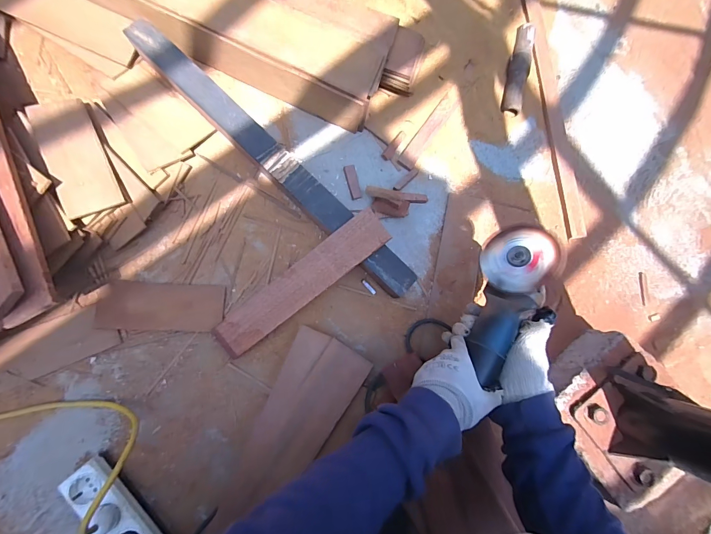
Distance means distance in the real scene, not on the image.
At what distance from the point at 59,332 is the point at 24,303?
0.17 m

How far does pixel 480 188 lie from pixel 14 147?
2.523 feet

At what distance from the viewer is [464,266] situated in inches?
24.08

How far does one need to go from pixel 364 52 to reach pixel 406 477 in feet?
2.03

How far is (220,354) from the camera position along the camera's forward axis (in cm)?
57.4

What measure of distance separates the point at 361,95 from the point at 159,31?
36.4cm

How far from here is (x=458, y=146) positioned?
652mm

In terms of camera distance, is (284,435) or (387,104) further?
(387,104)

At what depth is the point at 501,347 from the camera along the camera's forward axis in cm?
43.5

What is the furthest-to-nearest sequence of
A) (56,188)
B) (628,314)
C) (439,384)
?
(628,314)
(56,188)
(439,384)

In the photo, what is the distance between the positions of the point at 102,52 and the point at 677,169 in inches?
45.25

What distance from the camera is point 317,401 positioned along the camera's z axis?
0.54 m

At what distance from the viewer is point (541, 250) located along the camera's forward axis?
42.5 cm

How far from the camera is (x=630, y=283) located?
0.64 meters

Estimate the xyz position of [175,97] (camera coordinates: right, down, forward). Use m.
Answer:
(-0.331, -0.313, 0.622)

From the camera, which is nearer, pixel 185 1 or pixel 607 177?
pixel 185 1

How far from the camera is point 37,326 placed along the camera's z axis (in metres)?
0.56

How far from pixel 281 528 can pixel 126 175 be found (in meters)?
0.57

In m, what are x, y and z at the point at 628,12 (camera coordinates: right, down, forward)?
(0.603, -0.562, 0.719)

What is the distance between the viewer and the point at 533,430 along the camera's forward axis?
39.4cm

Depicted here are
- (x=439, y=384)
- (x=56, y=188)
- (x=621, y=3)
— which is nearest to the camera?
(x=439, y=384)

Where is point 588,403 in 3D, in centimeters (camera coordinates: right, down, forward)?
(35.4, 20.7, 49.6)

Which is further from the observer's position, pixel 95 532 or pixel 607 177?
pixel 607 177
